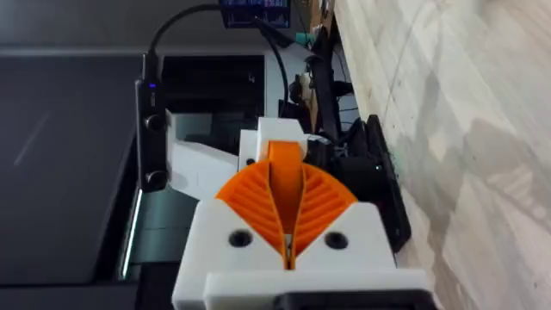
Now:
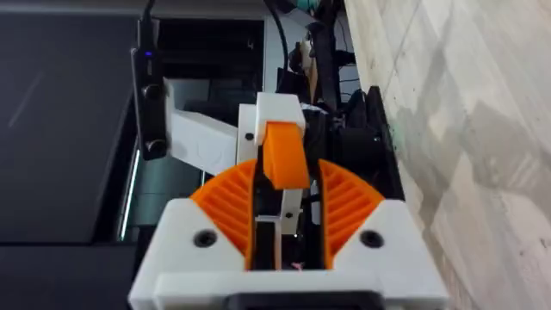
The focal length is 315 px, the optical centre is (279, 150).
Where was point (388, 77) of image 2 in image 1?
[386, 105]
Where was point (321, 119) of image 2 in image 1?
[321, 147]
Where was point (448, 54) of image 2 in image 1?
[442, 81]
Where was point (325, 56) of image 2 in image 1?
[324, 87]
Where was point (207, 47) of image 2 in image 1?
[209, 82]
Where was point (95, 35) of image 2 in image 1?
[102, 75]
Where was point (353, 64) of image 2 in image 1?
[351, 93]
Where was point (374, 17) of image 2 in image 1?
[368, 49]
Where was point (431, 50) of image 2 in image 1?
[426, 78]
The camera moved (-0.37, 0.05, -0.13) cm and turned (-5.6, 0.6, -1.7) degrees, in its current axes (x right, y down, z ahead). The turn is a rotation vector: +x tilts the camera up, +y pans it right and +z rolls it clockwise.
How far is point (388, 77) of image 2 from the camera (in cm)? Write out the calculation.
Match in image 1: (386, 105)
Lens distortion: small
With the camera's turn undone = (386, 105) rotated by (5.6, -0.6, 1.7) degrees = (386, 76)
Disparity in x = 386 - 388 = -2 px, too small to triangulate
Estimated depth: about 42.3 cm
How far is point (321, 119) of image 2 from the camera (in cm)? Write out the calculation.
Match in image 1: (321, 147)
Lens distortion: small
With the camera's turn undone = (321, 147) rotated by (5.6, -0.6, 1.7) degrees = (318, 117)
Disparity in x = 318 - 321 = -3 px, too small to triangulate
Estimated depth: about 36.8 cm
